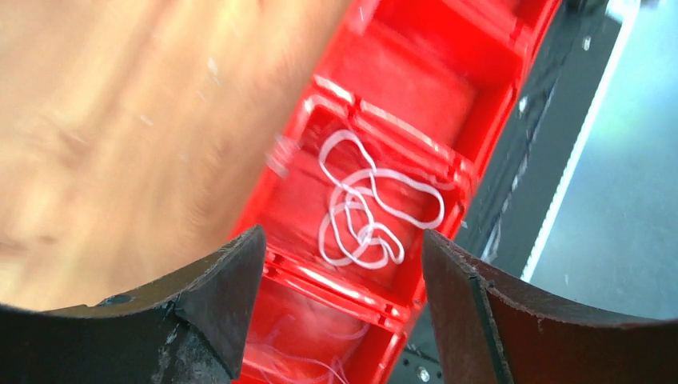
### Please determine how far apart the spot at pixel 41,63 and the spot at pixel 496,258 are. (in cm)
43.5 cm

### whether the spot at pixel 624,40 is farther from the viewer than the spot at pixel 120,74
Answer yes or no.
yes

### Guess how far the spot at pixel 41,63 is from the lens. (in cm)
26.1 cm

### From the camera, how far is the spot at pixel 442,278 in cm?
11.5 cm

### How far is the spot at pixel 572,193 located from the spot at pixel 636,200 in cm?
9.6 cm

